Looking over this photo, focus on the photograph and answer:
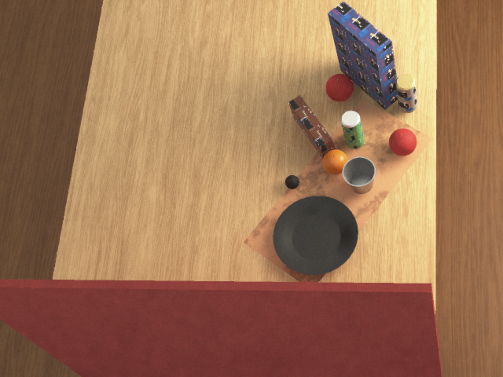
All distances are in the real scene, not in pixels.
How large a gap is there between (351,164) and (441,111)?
1038 millimetres

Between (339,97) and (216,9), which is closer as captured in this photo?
(339,97)

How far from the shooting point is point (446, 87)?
3569 millimetres

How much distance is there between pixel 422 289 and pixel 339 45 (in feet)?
3.047

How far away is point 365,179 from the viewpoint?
264.4cm

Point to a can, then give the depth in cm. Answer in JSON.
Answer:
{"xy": [352, 129], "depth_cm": 259.4}

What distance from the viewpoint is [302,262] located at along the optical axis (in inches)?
101.19

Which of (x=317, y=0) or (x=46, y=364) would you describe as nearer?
(x=317, y=0)

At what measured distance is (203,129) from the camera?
2.829 metres

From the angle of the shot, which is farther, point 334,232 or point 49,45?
point 49,45

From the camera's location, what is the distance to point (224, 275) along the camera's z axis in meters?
2.613

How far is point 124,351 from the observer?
103.22 inches

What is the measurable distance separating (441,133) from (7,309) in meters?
1.796

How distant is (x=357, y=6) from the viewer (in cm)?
290.6

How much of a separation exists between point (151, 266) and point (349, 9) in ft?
2.924

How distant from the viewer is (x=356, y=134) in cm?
262.1

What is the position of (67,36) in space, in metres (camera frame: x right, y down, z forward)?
(-0.779, -0.646, 4.052)

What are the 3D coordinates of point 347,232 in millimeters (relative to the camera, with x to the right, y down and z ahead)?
(260, 118, 2580)
